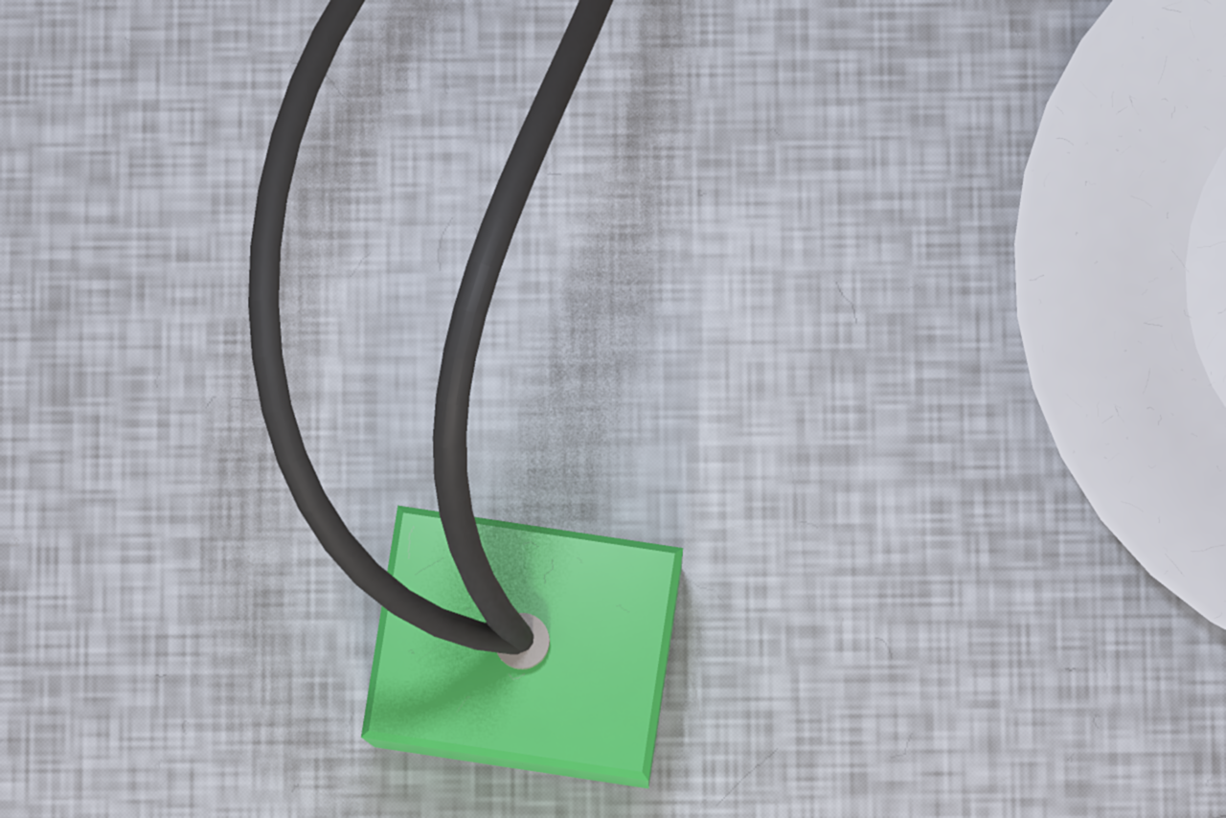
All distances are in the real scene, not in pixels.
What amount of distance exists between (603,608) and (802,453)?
93 millimetres

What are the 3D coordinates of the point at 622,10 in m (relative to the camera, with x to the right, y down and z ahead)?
(0.003, -0.115, 1.173)

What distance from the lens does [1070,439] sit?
44.55 inches

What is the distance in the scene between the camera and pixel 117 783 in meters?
1.145

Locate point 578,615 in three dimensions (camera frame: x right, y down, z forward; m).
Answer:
(-0.009, 0.055, 1.093)

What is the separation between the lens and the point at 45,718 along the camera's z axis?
45.19 inches

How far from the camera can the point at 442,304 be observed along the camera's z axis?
1162 mm

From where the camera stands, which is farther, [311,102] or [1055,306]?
[1055,306]

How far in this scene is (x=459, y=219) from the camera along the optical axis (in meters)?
1.165

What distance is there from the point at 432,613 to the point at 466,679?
0.205 ft

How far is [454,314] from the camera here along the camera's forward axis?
94.1 centimetres

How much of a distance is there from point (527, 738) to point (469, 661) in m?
0.026

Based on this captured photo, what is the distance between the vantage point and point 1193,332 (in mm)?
1155

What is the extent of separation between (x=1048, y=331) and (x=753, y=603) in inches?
4.44

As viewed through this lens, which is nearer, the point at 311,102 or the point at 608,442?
the point at 311,102

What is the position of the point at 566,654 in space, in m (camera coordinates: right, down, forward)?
(-0.012, 0.066, 1.091)

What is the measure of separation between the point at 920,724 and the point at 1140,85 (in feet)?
0.626

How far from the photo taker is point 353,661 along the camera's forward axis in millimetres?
1149

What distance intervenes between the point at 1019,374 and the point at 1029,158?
63 mm

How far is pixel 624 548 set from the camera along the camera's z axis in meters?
1.095
